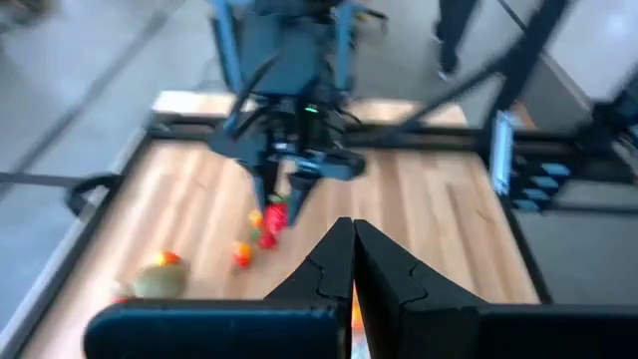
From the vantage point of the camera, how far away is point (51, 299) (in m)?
0.46

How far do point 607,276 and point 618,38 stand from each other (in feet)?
8.34

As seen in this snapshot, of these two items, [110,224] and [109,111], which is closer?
[110,224]

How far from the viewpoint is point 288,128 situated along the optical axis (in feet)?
0.98

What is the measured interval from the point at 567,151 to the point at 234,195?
71.2 cm

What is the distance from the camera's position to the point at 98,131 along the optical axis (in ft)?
6.80

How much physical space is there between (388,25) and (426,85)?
3.516ft

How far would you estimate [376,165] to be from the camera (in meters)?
0.68

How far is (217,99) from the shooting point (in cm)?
81.5

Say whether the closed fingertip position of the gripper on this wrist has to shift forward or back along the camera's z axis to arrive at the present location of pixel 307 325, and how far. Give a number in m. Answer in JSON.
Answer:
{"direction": "back", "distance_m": 0.075}

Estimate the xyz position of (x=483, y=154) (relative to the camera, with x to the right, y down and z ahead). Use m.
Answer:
(0.350, -0.060, 0.689)

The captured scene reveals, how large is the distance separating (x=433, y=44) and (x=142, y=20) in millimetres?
2851

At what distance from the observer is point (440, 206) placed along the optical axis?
0.60 meters

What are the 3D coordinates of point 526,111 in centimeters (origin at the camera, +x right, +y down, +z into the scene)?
(147.5, -50.8, 229.2)

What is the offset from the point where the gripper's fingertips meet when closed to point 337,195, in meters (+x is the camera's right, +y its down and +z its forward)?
(0.021, 0.007, 0.510)

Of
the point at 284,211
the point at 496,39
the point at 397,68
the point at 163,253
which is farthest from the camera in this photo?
the point at 496,39

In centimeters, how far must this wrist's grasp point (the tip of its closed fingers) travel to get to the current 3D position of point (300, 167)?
22.5

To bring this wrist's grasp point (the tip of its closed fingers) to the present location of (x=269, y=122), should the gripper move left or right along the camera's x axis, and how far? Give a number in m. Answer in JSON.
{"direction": "left", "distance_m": 0.055}

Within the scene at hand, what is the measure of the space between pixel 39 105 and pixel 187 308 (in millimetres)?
3011

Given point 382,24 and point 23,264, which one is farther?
point 382,24

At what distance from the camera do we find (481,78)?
56.7cm

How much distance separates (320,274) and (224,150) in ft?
1.06

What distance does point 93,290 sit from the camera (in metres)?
0.48

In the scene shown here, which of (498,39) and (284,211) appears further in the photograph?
(498,39)

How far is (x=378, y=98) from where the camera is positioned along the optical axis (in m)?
2.35

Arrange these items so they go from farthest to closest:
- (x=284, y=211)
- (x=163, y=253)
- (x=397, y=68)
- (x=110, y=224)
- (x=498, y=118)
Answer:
1. (x=397, y=68)
2. (x=498, y=118)
3. (x=110, y=224)
4. (x=163, y=253)
5. (x=284, y=211)

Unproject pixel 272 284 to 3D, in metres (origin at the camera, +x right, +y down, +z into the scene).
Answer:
(-0.074, 0.158, 0.497)
